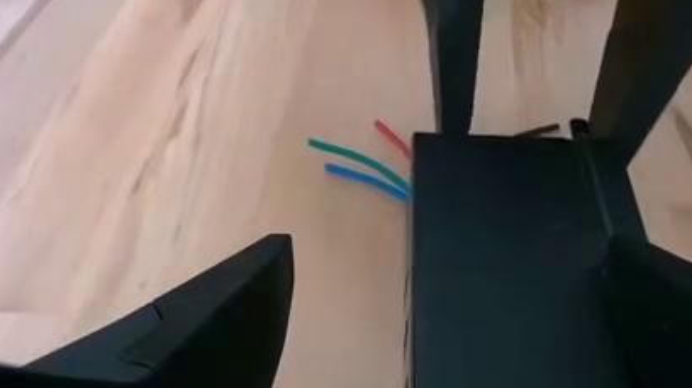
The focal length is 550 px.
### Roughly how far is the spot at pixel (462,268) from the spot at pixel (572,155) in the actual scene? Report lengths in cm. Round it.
4 cm

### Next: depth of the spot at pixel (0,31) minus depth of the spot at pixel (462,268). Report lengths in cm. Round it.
15 cm

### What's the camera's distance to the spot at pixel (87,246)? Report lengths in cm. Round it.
19 cm

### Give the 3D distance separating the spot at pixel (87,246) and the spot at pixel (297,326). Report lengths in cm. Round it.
7 cm

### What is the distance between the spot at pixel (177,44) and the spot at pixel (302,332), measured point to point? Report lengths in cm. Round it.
14 cm

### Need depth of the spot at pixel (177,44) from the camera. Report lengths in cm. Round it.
24 cm

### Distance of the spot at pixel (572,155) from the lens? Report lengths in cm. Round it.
13 cm

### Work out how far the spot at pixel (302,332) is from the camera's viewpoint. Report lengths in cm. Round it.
17 cm

